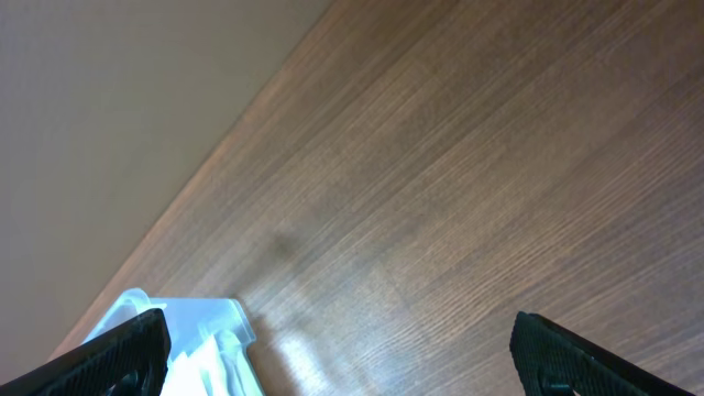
The range from the camera to the point at <138, 342> is 3.1 inches.
Along the camera's viewing axis, the point at <591, 70> is 11.9 inches out.
The camera is separated from the point at <243, 43> by 16.6 inches.
The point at <624, 92> and the point at <278, 89> are 14.7 inches apart.
